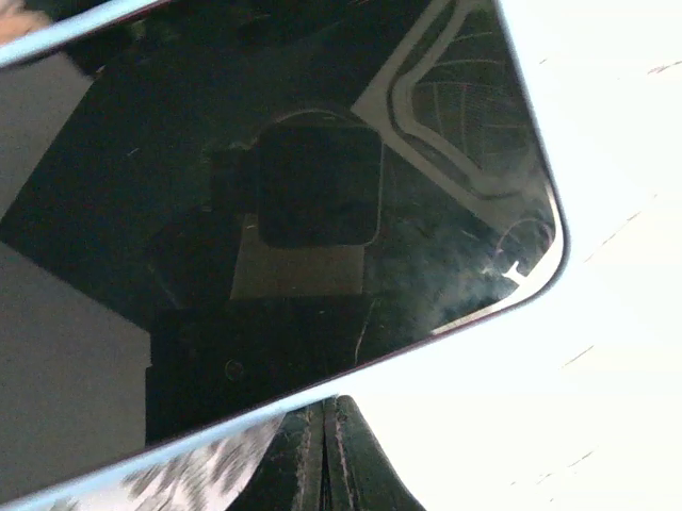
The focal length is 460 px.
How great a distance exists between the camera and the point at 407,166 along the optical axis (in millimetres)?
76

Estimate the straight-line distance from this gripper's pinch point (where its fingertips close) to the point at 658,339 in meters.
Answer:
0.070

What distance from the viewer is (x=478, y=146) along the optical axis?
78mm

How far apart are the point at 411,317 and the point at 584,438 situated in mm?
51

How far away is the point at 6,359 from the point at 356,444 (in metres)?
0.058

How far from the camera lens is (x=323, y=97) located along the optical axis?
72 mm

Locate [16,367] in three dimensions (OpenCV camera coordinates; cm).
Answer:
(-5.3, 1.8, 7.2)

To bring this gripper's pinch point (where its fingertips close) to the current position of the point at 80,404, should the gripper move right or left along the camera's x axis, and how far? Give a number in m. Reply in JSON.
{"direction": "left", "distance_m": 0.040}

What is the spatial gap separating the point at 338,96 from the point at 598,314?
0.220 feet

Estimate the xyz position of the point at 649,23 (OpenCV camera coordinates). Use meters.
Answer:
(0.056, -0.043, 0.087)

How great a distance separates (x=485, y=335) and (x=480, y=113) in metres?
0.042

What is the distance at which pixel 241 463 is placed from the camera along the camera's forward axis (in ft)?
0.267

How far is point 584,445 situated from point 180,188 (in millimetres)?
95

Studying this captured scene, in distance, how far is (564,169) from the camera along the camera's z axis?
84 mm

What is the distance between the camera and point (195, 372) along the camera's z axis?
2.97 inches

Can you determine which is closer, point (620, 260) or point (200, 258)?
point (200, 258)

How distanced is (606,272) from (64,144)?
10.0 cm

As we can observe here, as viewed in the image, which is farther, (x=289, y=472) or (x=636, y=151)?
(x=636, y=151)

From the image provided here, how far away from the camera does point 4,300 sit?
0.230 ft

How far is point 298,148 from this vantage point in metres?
0.073

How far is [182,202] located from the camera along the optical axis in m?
0.071

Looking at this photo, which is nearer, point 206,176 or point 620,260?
point 206,176

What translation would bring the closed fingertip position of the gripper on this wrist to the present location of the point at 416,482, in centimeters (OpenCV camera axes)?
(1.9, 1.3, 0.0)

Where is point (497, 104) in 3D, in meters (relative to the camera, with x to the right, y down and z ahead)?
(0.026, -0.025, 0.078)
